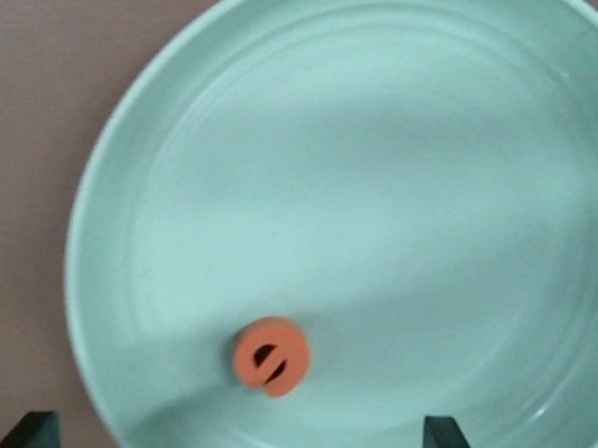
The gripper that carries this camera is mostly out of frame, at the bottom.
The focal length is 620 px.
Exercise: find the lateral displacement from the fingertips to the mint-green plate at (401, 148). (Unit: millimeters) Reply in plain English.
49 mm right to line up with the mint-green plate at (401, 148).
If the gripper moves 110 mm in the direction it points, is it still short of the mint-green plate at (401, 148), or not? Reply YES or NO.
NO.
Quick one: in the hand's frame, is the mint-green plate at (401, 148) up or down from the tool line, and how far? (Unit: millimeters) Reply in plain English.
Go 74 mm up.
